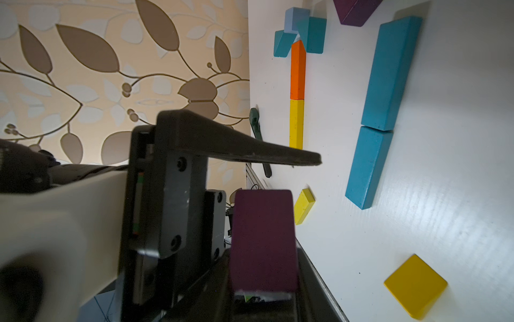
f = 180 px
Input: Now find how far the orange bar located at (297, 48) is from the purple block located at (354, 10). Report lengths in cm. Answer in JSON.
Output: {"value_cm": 12.1}
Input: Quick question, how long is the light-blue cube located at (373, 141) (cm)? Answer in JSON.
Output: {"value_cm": 8.6}
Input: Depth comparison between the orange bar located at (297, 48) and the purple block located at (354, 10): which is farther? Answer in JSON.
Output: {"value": "orange bar"}
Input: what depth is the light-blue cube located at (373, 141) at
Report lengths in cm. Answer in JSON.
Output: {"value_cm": 18.8}
